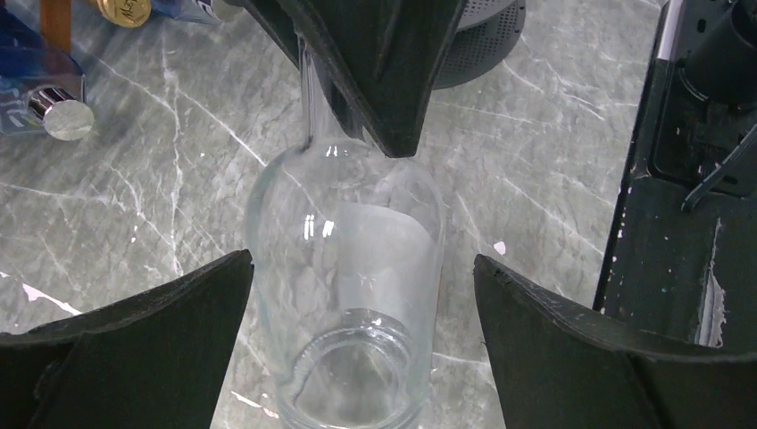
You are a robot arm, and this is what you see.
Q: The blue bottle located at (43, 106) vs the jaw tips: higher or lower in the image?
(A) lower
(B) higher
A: B
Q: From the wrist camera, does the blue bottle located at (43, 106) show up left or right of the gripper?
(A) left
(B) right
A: A
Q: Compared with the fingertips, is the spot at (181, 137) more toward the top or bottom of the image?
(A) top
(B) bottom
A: A
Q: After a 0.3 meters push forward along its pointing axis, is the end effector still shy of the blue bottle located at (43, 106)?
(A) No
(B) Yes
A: A
